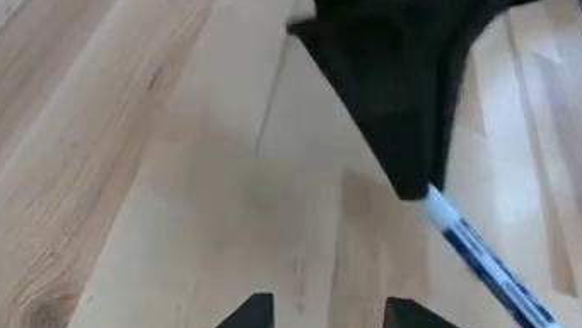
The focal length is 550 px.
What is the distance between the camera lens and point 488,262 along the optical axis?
0.201m

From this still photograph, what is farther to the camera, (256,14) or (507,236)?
(256,14)

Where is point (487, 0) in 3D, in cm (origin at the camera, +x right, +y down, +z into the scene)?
(7.5, -6.2, 22.0)

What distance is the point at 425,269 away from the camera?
0.247 meters

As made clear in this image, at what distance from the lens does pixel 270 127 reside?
269 mm

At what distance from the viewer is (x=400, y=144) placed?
0.202 metres

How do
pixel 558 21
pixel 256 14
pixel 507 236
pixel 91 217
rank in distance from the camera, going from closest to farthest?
pixel 91 217 → pixel 507 236 → pixel 256 14 → pixel 558 21

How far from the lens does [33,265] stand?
0.583 feet

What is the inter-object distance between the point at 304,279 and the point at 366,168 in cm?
8.0

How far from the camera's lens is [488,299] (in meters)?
0.249

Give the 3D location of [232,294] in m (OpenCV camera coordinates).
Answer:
(-0.022, 0.048, 0.200)

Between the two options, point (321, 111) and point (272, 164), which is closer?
point (272, 164)

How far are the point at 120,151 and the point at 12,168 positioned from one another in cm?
4.1

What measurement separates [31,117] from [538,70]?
14.31 inches

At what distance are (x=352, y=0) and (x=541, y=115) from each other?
0.257m

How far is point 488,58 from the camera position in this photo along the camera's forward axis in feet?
1.346

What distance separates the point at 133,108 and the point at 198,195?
0.051 meters

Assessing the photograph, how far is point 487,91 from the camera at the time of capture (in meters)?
0.377

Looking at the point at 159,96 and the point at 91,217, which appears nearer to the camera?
the point at 91,217

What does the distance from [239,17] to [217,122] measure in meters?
0.088

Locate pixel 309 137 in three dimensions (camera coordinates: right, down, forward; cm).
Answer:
(0.9, -1.2, 27.5)

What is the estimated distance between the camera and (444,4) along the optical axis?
7.22 inches

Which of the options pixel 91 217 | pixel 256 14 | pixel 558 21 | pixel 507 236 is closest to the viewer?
pixel 91 217
